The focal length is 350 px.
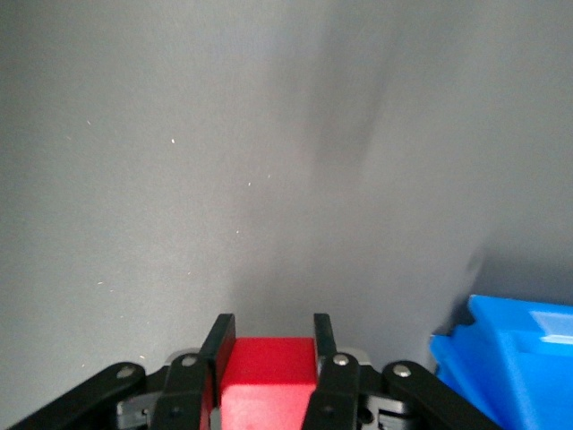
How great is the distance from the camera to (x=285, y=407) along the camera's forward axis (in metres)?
0.122

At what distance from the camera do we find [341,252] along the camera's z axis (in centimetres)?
32.4

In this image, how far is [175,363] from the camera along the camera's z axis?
0.383 ft

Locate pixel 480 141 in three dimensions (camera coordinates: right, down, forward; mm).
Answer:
(168, -65, 302)

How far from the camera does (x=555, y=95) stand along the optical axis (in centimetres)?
29.5

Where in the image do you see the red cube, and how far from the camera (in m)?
(267, 380), 0.124 m

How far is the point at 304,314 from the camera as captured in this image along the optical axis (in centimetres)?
34.2

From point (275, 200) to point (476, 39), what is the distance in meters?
0.208

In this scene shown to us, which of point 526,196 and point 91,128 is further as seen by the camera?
point 526,196

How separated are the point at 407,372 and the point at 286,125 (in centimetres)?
21.7

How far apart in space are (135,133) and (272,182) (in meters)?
0.116

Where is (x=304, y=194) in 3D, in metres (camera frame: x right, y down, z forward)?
(0.014, -0.019, 0.303)

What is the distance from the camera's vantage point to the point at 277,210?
0.305 m

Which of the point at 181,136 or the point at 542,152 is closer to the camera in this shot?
the point at 181,136

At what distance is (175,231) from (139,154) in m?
0.071

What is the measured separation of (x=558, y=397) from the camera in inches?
15.29

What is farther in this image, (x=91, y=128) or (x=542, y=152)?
(x=542, y=152)

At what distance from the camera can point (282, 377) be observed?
125 mm
